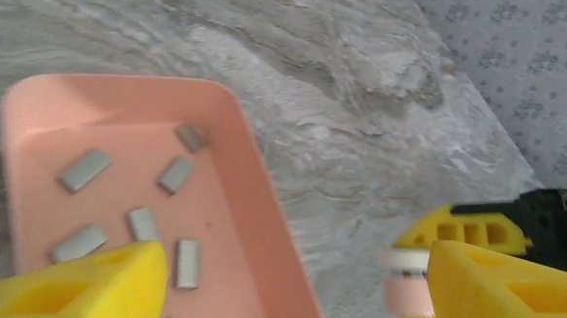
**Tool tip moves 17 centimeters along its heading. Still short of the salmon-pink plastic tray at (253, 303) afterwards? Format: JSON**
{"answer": false}

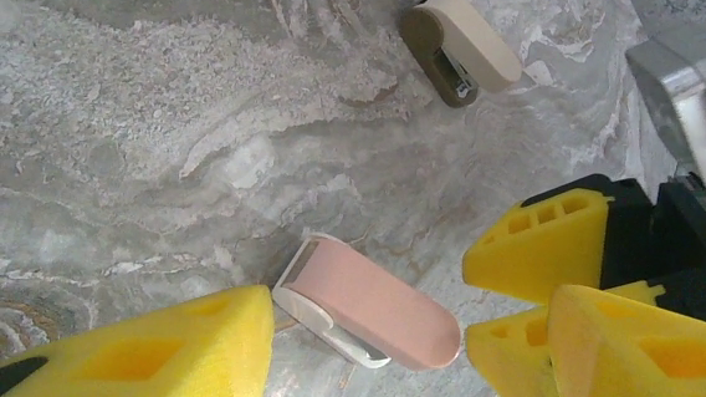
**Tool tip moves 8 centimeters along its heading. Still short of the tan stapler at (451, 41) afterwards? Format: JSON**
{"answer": true}

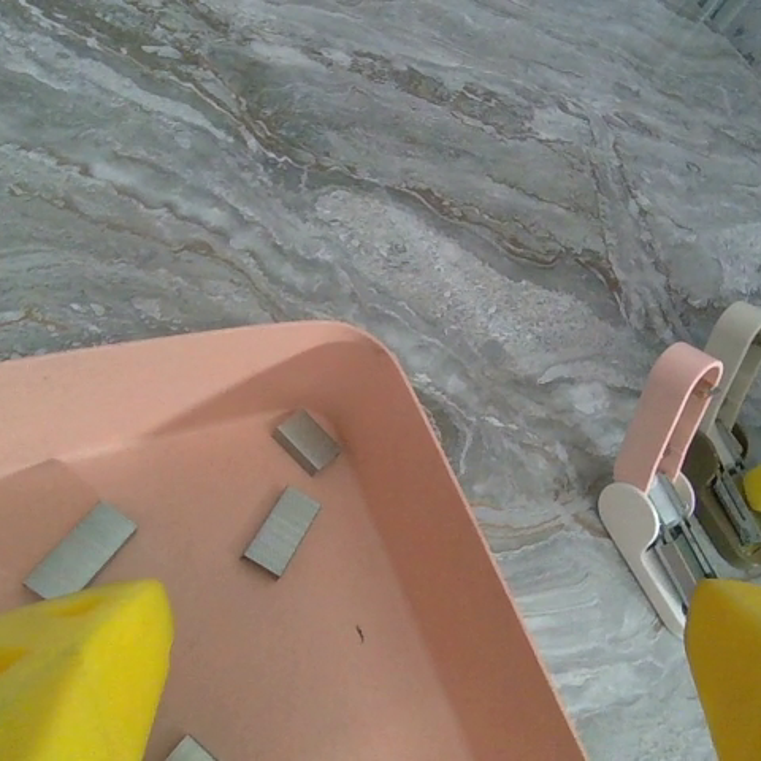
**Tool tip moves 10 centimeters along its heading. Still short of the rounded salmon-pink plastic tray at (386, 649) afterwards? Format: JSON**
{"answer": false}

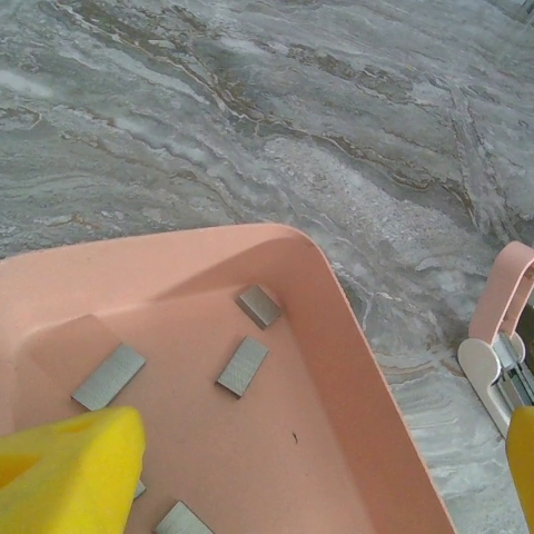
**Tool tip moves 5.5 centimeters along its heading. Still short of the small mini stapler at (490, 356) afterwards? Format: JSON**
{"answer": true}

